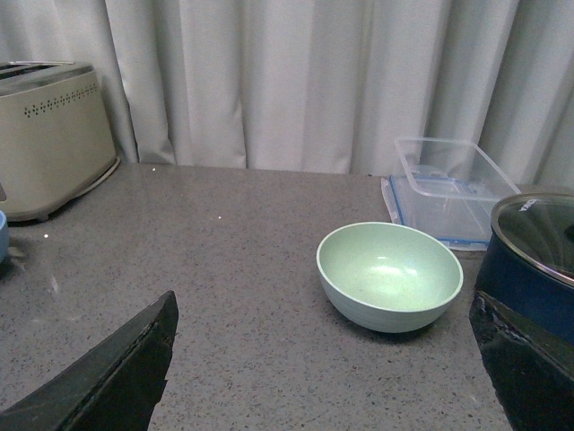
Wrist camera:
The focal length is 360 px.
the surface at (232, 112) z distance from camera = 627 mm
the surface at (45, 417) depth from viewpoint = 58 mm
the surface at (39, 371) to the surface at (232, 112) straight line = 468 mm
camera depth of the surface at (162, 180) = 646 mm
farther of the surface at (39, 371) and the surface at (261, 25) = the surface at (261, 25)
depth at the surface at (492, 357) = 90 mm
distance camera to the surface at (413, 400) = 281 mm
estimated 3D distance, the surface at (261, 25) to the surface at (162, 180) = 310 mm
